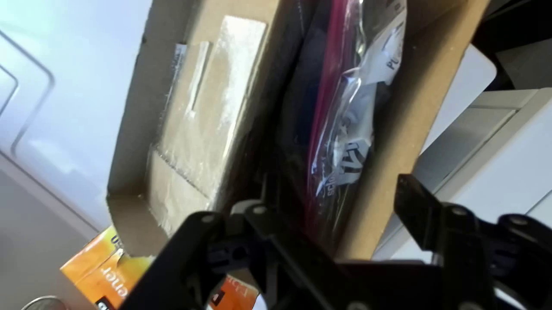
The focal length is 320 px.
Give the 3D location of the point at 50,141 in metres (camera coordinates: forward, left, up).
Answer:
(0.435, 0.313, 0.021)

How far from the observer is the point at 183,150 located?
228mm

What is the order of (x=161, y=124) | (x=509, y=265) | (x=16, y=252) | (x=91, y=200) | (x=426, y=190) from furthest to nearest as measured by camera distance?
(x=91, y=200), (x=16, y=252), (x=161, y=124), (x=426, y=190), (x=509, y=265)

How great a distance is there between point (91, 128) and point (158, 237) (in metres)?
0.27

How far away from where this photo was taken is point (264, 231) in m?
0.11

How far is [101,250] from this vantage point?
31.6 centimetres

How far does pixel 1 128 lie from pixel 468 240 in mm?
559

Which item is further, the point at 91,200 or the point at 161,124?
the point at 91,200

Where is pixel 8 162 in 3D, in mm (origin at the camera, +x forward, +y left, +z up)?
(441, 376, -8)

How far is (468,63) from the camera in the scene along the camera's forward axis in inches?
14.28

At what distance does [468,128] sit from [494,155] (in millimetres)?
94

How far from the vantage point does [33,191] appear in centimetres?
43.5

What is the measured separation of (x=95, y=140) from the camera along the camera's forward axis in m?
0.43

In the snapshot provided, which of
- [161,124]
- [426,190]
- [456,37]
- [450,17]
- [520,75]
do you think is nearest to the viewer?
[426,190]

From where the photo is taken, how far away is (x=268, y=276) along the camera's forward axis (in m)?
0.10

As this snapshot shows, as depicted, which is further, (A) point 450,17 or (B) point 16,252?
(B) point 16,252

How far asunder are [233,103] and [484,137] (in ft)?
1.23

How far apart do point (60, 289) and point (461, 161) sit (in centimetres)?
53.2

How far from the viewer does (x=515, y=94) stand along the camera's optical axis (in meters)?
0.44

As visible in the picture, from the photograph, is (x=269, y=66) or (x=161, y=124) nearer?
(x=269, y=66)

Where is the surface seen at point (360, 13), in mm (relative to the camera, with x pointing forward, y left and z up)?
(188, -49, 85)

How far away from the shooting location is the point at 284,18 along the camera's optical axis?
0.19m

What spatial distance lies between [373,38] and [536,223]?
0.13m
